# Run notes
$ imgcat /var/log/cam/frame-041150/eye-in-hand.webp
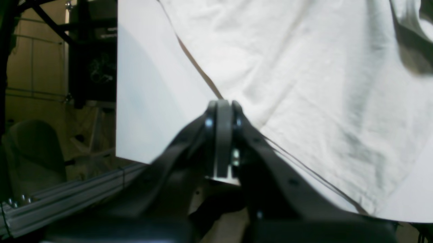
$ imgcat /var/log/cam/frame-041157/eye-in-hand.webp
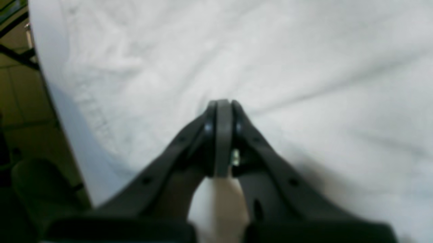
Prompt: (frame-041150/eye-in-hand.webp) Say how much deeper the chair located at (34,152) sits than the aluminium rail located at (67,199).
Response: The range offset of the chair located at (34,152) beyond the aluminium rail located at (67,199) is 33.3 cm.

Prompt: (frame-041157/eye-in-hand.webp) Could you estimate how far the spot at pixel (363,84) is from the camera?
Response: In camera coordinates, the spot at pixel (363,84) has a depth of 8.4 cm.

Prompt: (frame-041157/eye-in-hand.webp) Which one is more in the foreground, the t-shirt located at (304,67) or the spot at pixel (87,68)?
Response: The nearer to the camera, of the t-shirt located at (304,67) and the spot at pixel (87,68), is the t-shirt located at (304,67).

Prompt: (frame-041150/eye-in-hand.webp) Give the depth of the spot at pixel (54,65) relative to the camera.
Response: From the look of it, the spot at pixel (54,65) is 135.1 cm from the camera.

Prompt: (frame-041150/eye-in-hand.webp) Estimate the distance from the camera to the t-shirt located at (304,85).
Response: The picture puts the t-shirt located at (304,85) at a depth of 17.0 cm.

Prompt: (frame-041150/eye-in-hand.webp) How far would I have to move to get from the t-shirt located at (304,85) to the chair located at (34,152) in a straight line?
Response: The distance from the t-shirt located at (304,85) to the chair located at (34,152) is 105.6 cm.

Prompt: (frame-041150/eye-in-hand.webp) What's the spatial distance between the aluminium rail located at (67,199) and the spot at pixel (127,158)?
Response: The segment joining the aluminium rail located at (67,199) and the spot at pixel (127,158) has a length of 30.0 cm.

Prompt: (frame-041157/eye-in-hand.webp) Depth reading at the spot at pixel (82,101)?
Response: In camera coordinates, the spot at pixel (82,101) has a depth of 16.7 cm.

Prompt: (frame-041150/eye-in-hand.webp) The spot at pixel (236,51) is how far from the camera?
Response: The spot at pixel (236,51) has a depth from the camera of 19.4 cm.

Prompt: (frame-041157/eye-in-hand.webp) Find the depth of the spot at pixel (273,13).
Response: Looking through the camera, the spot at pixel (273,13) is about 9.4 cm away.

